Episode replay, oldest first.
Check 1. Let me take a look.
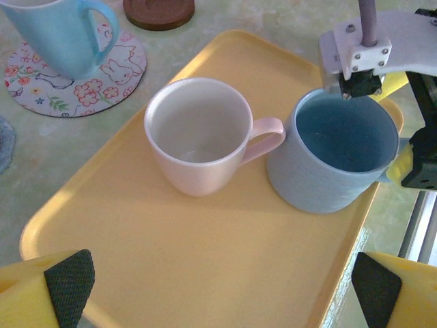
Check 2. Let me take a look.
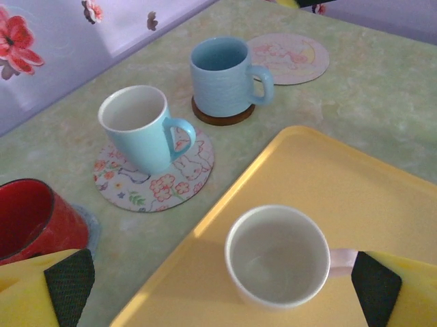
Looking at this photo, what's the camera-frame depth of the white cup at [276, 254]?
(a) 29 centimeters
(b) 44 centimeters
a
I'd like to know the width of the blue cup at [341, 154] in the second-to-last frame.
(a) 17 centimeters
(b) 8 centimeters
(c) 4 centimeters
b
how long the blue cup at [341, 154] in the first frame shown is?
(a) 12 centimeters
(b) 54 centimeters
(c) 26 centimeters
a
